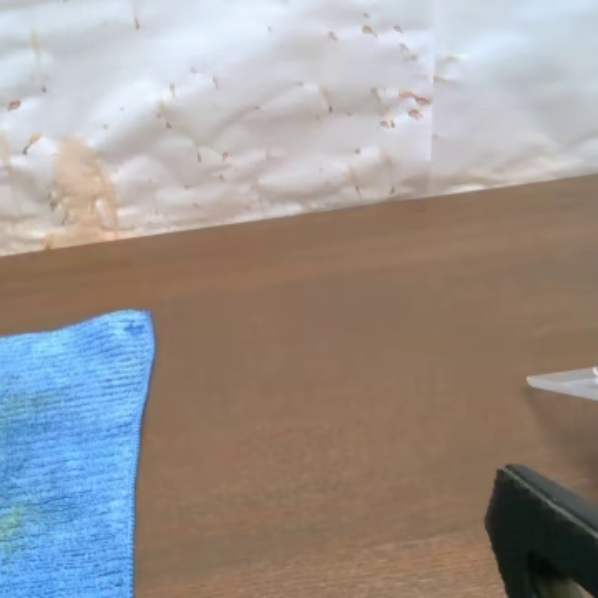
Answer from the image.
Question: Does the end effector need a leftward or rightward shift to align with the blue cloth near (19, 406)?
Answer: left

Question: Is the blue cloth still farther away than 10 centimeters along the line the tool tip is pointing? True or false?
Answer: true

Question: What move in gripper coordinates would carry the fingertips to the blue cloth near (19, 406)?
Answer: 16.5 centimeters left; 16.5 centimeters down; 22.9 centimeters forward

